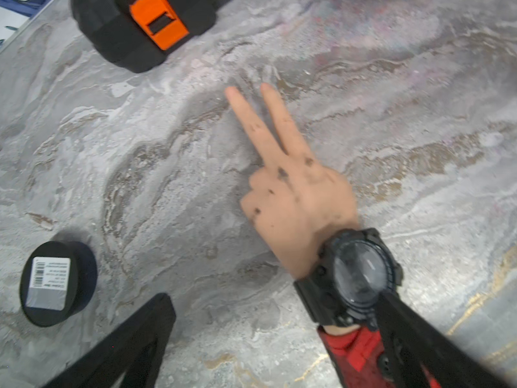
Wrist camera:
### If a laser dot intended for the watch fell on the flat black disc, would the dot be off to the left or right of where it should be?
left

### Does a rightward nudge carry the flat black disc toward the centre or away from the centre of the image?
toward the centre

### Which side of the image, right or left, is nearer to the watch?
right

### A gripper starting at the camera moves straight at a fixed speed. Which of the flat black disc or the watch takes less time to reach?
the watch

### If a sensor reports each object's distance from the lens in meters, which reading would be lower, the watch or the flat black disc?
the watch

